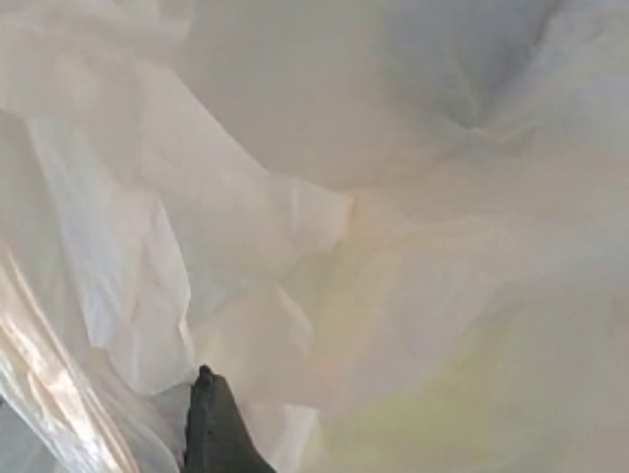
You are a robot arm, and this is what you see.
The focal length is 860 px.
Depth comparison of the surface at (301, 377) and the surface at (463, 90): the farther is the surface at (463, 90).
Seen from the camera, the surface at (141, 467) lies at a depth of 9.7 cm.
In this image, the depth of the surface at (349, 467) is roughly 22.4 cm.
The camera is separated from the surface at (467, 467) by 23.9 cm.
The distance between the lens and the surface at (513, 93) is 25.2 cm.
The surface at (603, 95) sits 23.9 cm from the camera.
